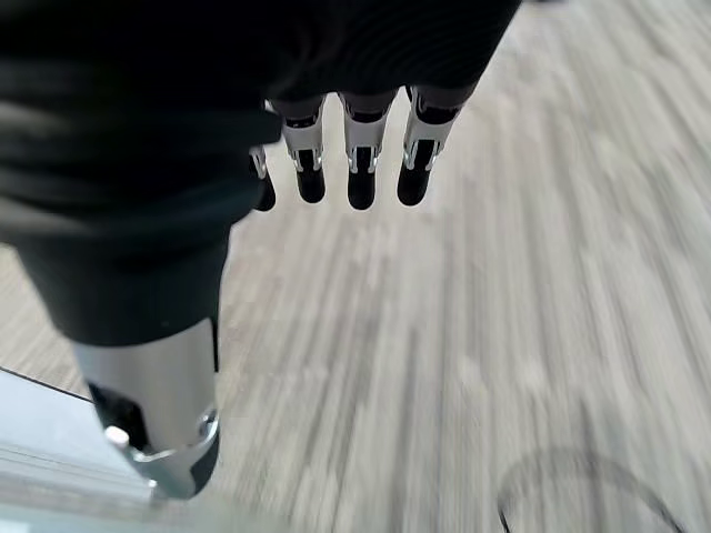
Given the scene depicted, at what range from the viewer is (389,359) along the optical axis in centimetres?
70.8

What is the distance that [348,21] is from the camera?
61 millimetres

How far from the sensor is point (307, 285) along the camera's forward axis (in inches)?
37.99

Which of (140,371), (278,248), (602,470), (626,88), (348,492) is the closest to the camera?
(140,371)

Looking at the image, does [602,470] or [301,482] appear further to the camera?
[301,482]

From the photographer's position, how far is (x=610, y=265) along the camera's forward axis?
60.4 centimetres

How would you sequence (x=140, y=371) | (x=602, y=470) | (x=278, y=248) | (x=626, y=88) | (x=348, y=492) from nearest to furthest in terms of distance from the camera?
(x=140, y=371), (x=602, y=470), (x=348, y=492), (x=626, y=88), (x=278, y=248)

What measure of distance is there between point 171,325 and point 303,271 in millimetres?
952

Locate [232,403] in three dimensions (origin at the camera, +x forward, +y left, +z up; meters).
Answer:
(0.848, 0.255, -0.293)

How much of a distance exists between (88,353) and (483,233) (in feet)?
2.670

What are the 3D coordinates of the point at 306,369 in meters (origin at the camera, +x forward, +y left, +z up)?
(0.800, 0.074, -0.198)

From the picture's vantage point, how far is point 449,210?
0.863m

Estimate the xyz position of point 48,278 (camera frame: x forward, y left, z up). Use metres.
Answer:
(0.052, 0.043, 0.001)

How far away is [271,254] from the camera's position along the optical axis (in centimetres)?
114.1

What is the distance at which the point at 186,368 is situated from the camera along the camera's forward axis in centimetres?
6.5

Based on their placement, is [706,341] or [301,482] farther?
[301,482]

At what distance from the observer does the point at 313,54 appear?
0.204 feet

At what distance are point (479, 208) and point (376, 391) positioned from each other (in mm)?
485

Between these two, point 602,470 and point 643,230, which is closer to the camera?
point 602,470

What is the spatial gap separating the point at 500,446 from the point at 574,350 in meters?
0.194

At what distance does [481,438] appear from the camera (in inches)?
21.63

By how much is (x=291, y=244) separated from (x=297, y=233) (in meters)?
0.046
